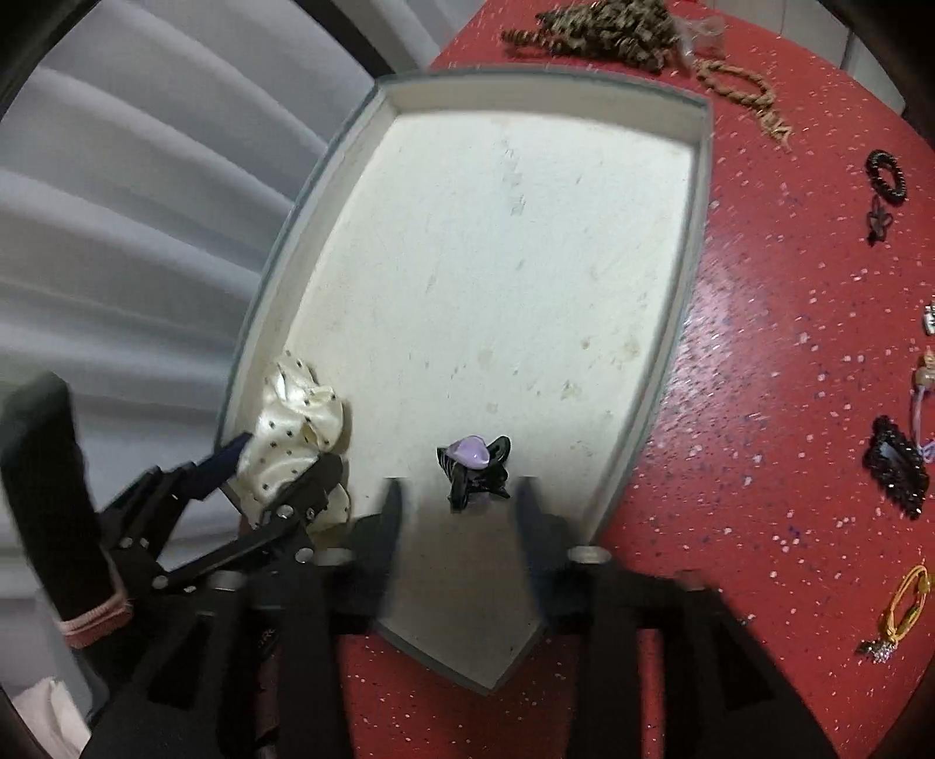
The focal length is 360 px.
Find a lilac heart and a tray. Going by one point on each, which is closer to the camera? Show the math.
Lilac heart: at (468, 452), depth ~ 13.9 cm
Tray: at (485, 259), depth ~ 16.4 cm
Comparison: 13.9 < 16.4
Closer: lilac heart
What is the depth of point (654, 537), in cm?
12.8
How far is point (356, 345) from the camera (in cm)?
18.9
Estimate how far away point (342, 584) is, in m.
0.08
